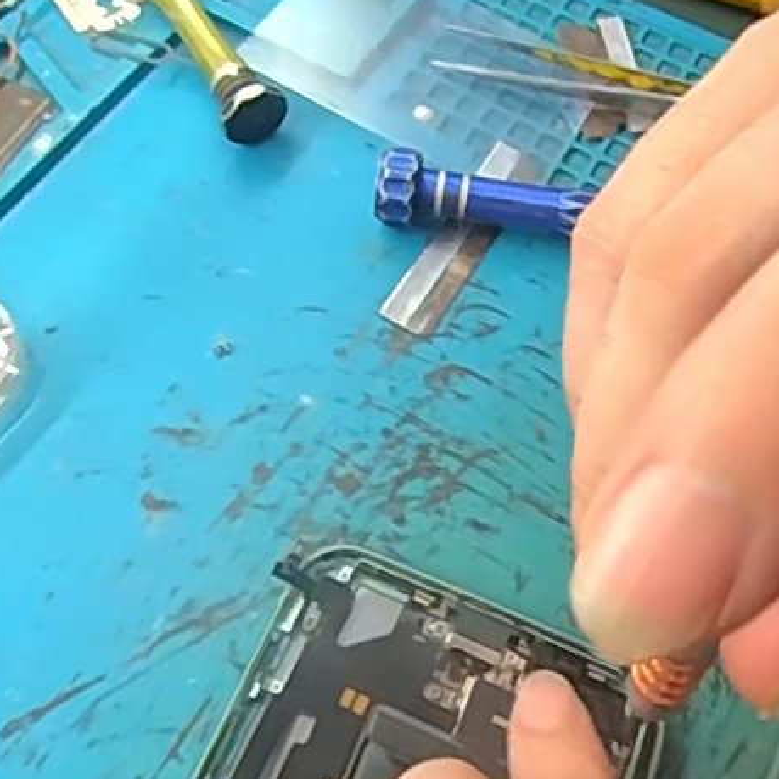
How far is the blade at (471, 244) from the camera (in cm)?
22.7
